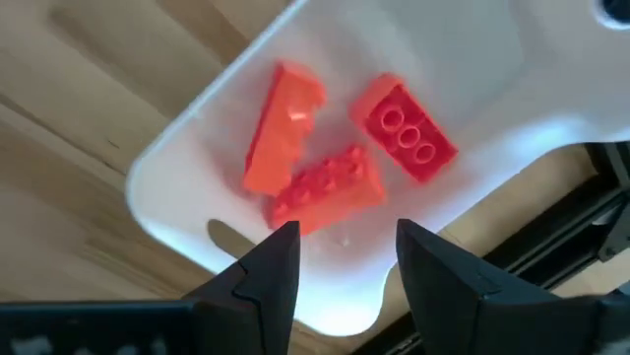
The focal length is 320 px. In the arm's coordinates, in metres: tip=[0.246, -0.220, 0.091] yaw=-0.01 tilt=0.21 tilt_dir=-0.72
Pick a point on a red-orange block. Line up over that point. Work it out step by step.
Red-orange block: pixel (336, 187)
Where the gripper would land: (314, 133)
Error right in the image ≈ 0.008 m
Error up in the image ≈ -0.021 m
Image right, in the arm's axes = (cos(yaw), sin(yaw)) = (cos(-0.01), sin(-0.01)) = (1.000, -0.010)
Image up, in the arm's axes = (-sin(yaw), cos(yaw)) = (0.010, 1.000)
Move = error right * image right + error up * image up = 0.008 * (1.000, -0.010) + (-0.021) * (0.010, 1.000) = (0.008, -0.021) m
Target = tip + move = (0.246, -0.220) + (0.008, -0.021) = (0.254, -0.241) m
Distance to move = sqrt(0.008^2 + (-0.021)^2) = 0.022 m
Lined up before moving (within 0.02 m)? 0.022 >= 0.02, so no
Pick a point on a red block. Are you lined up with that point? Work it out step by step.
Red block: pixel (388, 112)
Where the gripper would land: (314, 133)
Error right in the image ≈ 0.037 m
Error up in the image ≈ 0.018 m
Image right, in the arm's axes = (cos(yaw), sin(yaw)) = (cos(-0.01), sin(-0.01)) = (1.000, -0.010)
Image up, in the arm's axes = (-sin(yaw), cos(yaw)) = (0.010, 1.000)
Move = error right * image right + error up * image up = 0.037 * (1.000, -0.010) + 0.018 * (0.010, 1.000) = (0.037, 0.018) m
Target = tip + move = (0.246, -0.220) + (0.037, 0.018) = (0.283, -0.202) m
Distance to move = sqrt(0.037^2 + 0.018^2) = 0.041 m
Lined up (within 0.02 m)? 0.041 >= 0.02, so no
